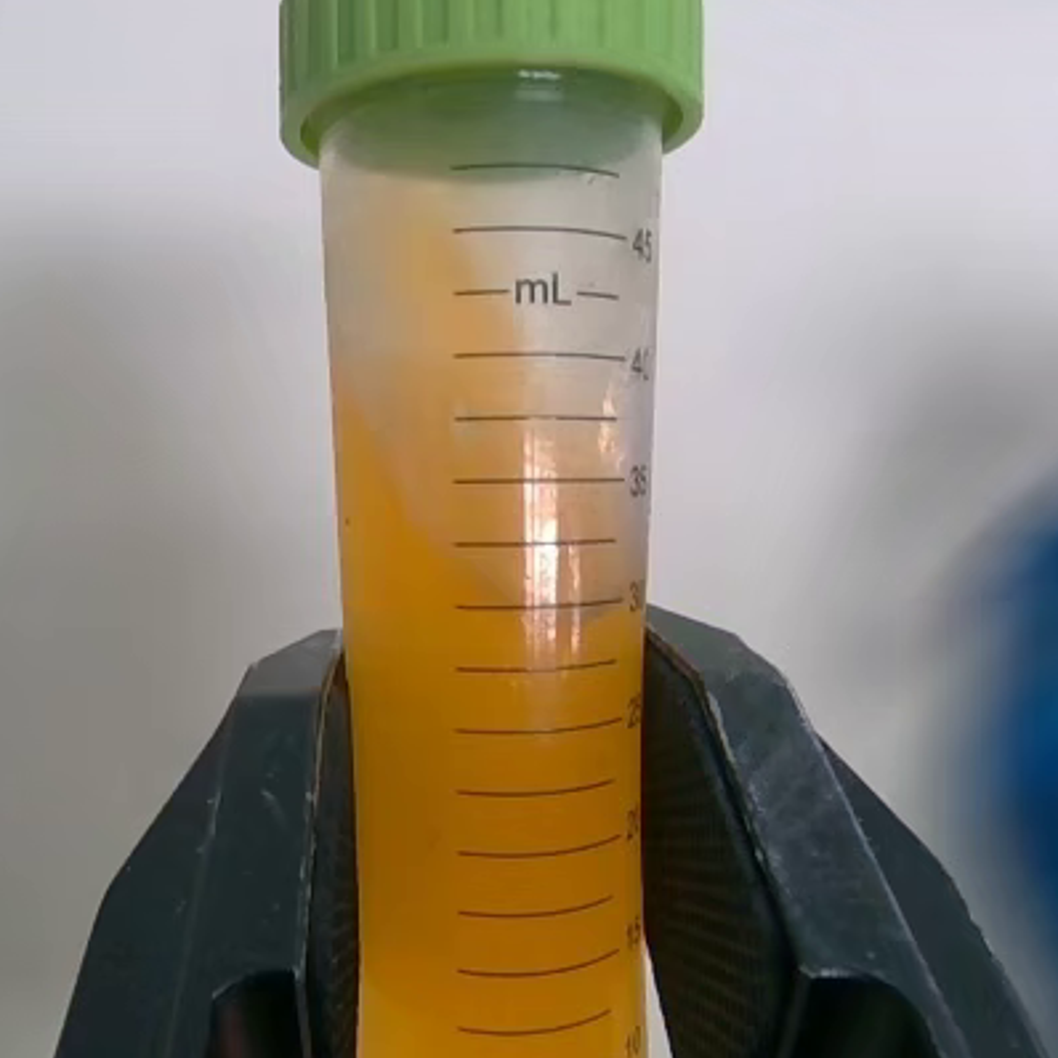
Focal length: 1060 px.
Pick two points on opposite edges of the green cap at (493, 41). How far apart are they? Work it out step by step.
Real size ≈ 3.2 cm
Opposite edges: (283, 41), (700, 41)
Apparent size = 700 - 283 = 417 px
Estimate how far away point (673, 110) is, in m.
0.082
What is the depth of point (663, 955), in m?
0.083
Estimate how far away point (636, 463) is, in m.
0.084
